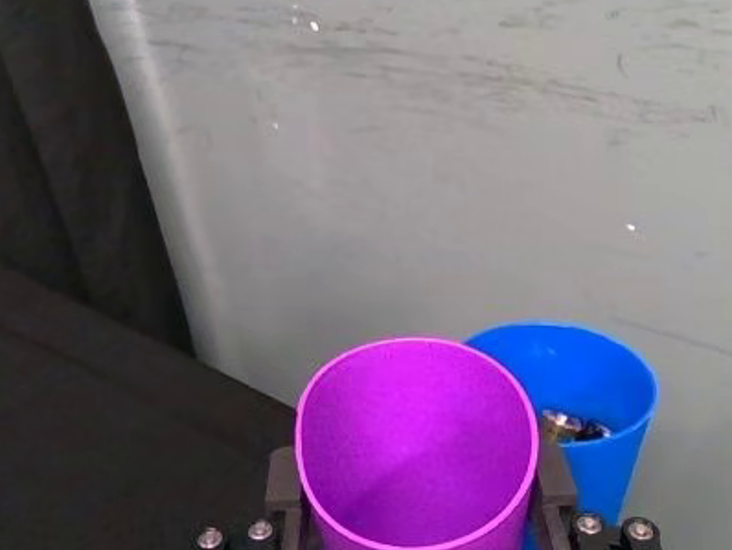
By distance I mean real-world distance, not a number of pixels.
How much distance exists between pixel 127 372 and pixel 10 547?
0.16 m

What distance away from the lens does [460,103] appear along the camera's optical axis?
0.61m

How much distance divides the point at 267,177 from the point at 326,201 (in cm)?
9.6

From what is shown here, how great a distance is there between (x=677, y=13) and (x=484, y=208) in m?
0.24

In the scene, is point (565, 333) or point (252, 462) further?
point (252, 462)

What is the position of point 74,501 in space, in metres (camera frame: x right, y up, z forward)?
(-0.176, -0.136, 0.441)

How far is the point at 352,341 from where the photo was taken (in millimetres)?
892

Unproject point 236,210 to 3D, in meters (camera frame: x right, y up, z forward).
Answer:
(-0.166, 0.083, 0.925)

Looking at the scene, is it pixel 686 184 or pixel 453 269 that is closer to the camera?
pixel 686 184

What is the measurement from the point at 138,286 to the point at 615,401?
2.652ft

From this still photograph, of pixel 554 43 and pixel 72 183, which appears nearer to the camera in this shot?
pixel 554 43

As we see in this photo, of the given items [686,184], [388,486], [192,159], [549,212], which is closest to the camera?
[388,486]

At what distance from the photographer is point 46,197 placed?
81.8 cm

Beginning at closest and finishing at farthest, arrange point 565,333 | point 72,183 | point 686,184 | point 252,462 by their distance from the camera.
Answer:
point 565,333, point 252,462, point 686,184, point 72,183

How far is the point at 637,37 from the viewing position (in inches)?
19.30

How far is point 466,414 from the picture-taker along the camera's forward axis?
0.560 ft

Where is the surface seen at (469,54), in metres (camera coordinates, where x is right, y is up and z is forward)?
(0.085, 0.181, 0.585)

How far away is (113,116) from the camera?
849 mm

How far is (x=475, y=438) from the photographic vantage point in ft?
0.56

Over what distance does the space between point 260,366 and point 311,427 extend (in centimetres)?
93.5

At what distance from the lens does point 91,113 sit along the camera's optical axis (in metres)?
0.82

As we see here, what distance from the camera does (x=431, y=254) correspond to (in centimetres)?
72.6

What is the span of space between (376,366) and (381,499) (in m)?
0.04
